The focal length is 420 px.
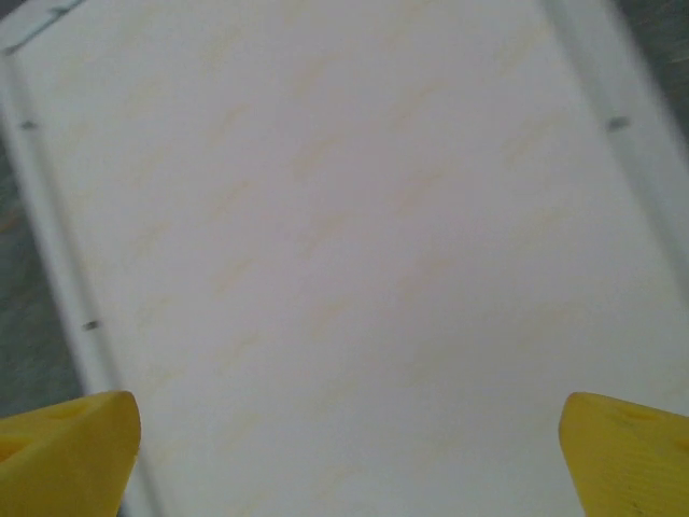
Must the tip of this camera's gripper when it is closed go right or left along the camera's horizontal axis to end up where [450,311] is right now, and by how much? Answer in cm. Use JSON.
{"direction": "right", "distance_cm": 5.4}

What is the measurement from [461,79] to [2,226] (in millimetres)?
341

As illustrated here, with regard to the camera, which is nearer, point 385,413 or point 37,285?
point 385,413

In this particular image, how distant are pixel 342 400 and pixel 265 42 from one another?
22.0 centimetres

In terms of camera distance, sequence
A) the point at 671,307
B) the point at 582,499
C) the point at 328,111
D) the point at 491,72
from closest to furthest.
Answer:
the point at 582,499 → the point at 671,307 → the point at 491,72 → the point at 328,111

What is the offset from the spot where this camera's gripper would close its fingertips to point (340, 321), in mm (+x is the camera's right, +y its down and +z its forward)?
(-5, 3, 150)

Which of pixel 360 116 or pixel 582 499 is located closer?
pixel 582 499

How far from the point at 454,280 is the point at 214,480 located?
196 millimetres

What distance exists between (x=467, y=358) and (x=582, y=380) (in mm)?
57

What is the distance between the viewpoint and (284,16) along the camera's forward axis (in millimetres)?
253

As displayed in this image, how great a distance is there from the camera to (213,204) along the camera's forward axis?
26.5 centimetres

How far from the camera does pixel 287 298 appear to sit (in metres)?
0.252

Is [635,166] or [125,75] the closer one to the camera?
[635,166]

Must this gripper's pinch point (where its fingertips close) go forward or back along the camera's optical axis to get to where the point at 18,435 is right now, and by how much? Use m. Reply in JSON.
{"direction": "back", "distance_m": 0.022}

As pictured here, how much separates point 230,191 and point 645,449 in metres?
0.240

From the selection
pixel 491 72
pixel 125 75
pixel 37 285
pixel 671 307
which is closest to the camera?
pixel 671 307

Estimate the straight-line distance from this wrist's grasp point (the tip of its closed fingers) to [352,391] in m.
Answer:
0.154

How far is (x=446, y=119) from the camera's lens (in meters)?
0.228

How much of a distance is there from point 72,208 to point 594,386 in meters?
0.345

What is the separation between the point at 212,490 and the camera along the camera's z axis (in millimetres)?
265

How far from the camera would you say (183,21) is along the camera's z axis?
0.893 feet

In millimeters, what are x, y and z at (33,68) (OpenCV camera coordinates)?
(-231, -137, 306)

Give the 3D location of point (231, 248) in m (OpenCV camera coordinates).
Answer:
(-0.073, -0.004, 0.262)

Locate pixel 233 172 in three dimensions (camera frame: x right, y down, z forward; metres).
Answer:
(-0.072, -0.051, 0.262)

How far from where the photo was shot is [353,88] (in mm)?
242

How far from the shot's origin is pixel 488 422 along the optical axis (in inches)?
8.71

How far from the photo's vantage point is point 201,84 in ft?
0.881
